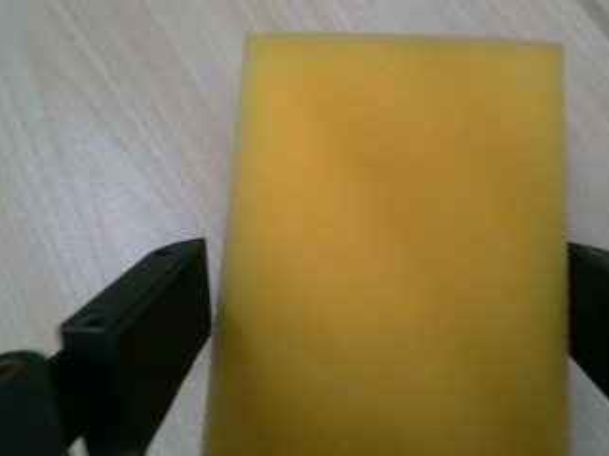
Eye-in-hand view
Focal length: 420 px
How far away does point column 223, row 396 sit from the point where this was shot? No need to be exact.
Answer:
It's about 8 centimetres away.
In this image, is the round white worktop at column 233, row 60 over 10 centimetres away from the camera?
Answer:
There isn't a round white worktop in this view.
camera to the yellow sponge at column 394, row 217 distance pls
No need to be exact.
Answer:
That's 8 centimetres.
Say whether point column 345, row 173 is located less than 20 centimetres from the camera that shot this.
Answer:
Yes
